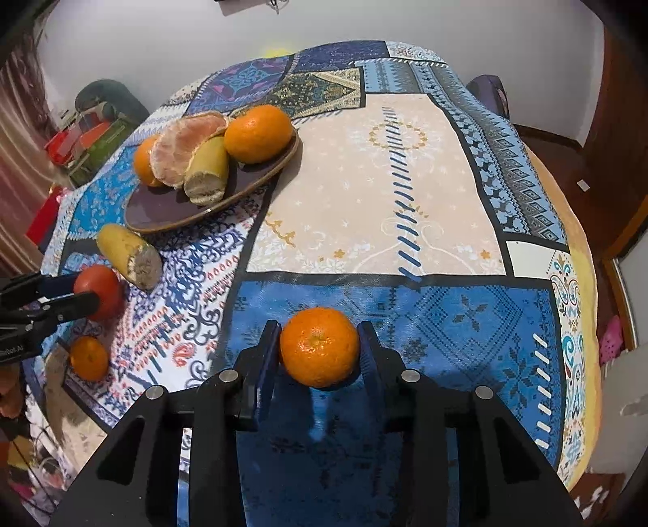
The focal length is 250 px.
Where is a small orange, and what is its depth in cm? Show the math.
Pixel: (318, 341)
Opposite edges: (280, 347), (359, 347)
Size in the image = 359 - 280 = 79 px
Real size ~ 3.4 cm
Depth = focal length * real size / size in the image = 250 * 3.4 / 79 = 10.8 cm
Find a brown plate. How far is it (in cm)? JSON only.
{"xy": [154, 209], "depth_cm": 20.8}
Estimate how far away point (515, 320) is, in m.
0.10
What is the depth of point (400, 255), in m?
0.14
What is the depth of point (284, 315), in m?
0.14
